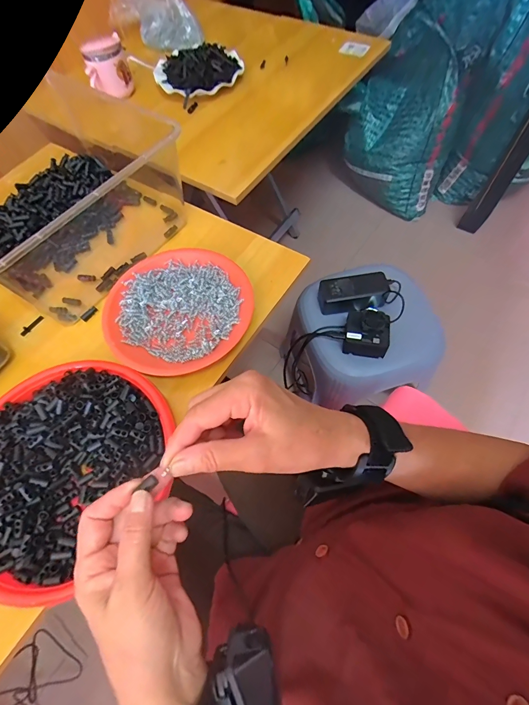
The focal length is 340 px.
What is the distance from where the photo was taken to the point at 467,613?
211 mm

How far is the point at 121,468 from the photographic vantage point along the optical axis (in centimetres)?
35.6

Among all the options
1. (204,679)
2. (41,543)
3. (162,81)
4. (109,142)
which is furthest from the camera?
(162,81)

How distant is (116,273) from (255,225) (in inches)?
36.21

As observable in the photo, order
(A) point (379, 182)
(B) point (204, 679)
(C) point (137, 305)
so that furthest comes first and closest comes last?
(A) point (379, 182) → (C) point (137, 305) → (B) point (204, 679)

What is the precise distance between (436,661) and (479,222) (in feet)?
4.707

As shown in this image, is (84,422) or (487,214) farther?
(487,214)

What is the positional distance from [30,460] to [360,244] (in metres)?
1.333

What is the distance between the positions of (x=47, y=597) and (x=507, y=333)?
1.816 metres

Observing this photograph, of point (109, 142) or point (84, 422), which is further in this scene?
point (109, 142)

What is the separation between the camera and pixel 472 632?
0.670ft

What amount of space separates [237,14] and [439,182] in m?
0.825

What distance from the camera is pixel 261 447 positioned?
0.736 ft

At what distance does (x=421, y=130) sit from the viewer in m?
1.012

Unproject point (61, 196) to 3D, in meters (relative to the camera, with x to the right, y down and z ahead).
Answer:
(-0.330, -0.254, 0.551)

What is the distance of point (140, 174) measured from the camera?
1.948 ft

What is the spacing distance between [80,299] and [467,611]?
0.532 m

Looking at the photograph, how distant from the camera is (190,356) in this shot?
425mm

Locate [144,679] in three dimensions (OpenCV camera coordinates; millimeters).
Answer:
(-69, 188, 195)

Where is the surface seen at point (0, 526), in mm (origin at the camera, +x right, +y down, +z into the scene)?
(-261, 172, 337)

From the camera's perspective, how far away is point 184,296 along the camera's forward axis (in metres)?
0.468

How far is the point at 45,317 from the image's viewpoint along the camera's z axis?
1.551 ft

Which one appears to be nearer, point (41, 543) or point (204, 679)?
point (204, 679)
